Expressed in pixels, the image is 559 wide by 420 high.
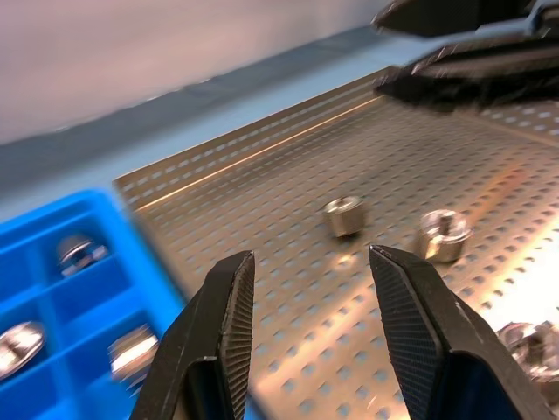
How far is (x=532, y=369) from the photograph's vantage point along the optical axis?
205mm

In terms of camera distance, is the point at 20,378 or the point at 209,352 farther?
the point at 20,378

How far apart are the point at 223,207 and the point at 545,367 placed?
29.0 cm

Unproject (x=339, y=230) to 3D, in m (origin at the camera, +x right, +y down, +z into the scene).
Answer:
(0.051, 0.016, 0.296)

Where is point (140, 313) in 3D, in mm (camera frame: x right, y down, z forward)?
(-91, 67, 224)

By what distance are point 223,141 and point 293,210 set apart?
5.31 inches

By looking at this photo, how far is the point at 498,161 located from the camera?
37.4 cm

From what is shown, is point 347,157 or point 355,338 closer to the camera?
point 355,338

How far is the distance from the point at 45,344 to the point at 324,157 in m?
0.326

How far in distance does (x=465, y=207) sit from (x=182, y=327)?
1.066 ft

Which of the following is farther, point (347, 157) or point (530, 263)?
point (347, 157)

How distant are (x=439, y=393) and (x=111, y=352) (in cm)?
21.5

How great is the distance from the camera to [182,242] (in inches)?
13.02

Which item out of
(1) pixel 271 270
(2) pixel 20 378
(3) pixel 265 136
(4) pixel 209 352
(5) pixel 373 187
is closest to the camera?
(4) pixel 209 352

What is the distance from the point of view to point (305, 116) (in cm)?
47.6

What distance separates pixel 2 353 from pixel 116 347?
0.081 metres

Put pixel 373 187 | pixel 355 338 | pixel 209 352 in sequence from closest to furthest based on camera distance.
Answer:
pixel 209 352
pixel 355 338
pixel 373 187

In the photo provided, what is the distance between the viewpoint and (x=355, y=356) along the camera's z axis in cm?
23.1

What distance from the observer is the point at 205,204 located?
0.373 m

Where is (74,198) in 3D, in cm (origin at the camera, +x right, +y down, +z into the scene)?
(-18.7, -1.3, 31.0)

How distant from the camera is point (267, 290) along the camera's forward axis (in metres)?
0.279

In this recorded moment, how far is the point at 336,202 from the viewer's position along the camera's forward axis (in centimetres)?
30.7

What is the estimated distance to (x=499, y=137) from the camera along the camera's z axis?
0.409 metres
